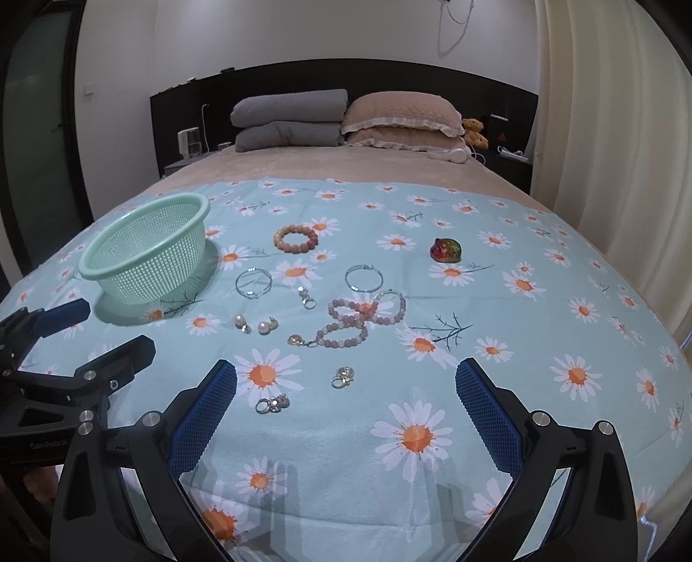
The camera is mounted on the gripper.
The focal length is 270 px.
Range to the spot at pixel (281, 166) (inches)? About 33.7 inches from the camera.
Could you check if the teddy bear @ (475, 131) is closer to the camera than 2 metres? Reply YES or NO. YES.
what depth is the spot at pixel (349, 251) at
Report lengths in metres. Estimated at 0.377 metres.
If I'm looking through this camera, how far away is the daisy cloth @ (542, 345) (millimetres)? Around 227 millimetres.
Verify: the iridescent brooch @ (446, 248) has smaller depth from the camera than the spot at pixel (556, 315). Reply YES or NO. NO.
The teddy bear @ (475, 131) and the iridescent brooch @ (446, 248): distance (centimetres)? I get 158.5 centimetres.
